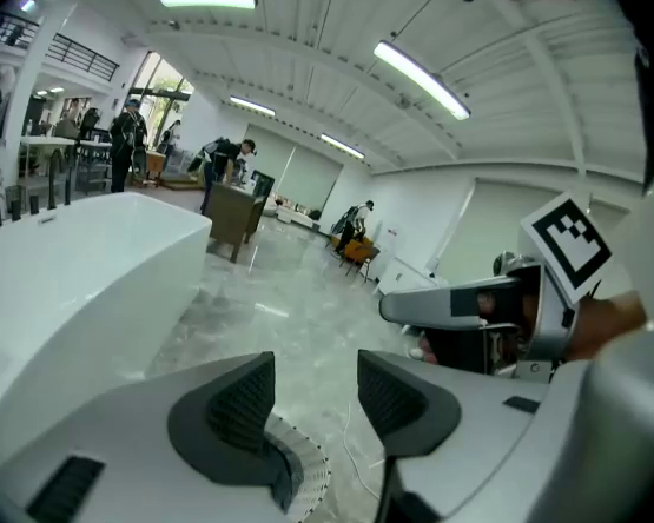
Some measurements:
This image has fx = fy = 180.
- pixel x=327, y=297 depth from viewpoint (meters): 2.10
- d(pixel x=174, y=258, pixel x=150, y=266) (meters): 0.20
- camera-to-pixel x=150, y=266 distance (meters): 0.47
